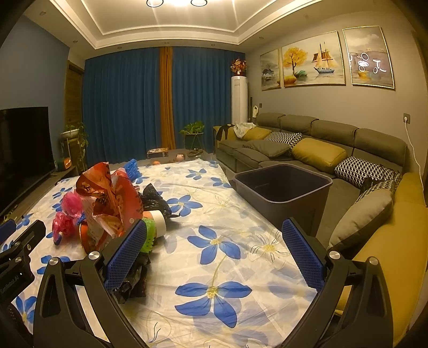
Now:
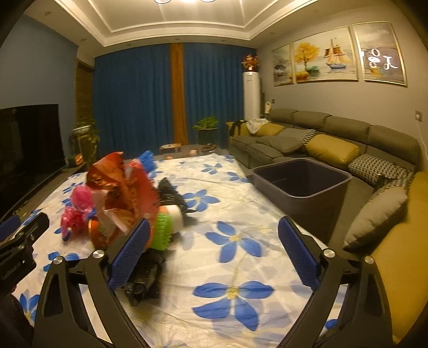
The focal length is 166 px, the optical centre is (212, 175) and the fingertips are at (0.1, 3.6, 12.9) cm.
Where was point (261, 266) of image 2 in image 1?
[240, 268]
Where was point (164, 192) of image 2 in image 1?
[149, 198]
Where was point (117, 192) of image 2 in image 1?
[105, 199]
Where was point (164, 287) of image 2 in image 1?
[149, 287]
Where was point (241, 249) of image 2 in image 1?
[221, 252]
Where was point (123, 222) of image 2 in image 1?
[110, 226]
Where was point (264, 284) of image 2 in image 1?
[243, 284]
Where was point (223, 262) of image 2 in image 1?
[204, 264]
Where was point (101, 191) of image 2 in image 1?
[90, 198]
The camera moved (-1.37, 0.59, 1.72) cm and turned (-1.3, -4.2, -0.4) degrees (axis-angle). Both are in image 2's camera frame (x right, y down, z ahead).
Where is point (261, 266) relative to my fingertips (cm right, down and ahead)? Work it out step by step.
In image 1: (240, 268)
Lens distortion: too large to triangulate
Depth ≈ 21.3 cm
Right of the camera ≈ 7.3 cm
Down from the camera ≈ 13.6 cm
Offset = (right, down, depth) - fingertips = (7.3, 13.6, 21.3) - (0.1, 3.6, 12.9) = (7.2, 10.0, 8.4) cm
Between the fingers? no
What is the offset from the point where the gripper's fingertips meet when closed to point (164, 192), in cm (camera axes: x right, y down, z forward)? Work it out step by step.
In image 1: (149, 198)
Lens distortion: small
Without the rotation = (149, 198) rotated by (1.3, 4.2, 0.4) degrees = (163, 193)
Shift in x = 163 - 164 = -1 px, too small to triangulate
Depth ≈ 34.7 cm
Right of the camera ≈ -10.4 cm
Down from the camera ≈ 3.8 cm
Offset = (right, down, depth) - fingertips = (-10.4, 3.8, 34.7) - (0.1, 3.6, 12.9) = (-10.5, 0.2, 21.8) cm
Between the fingers? no
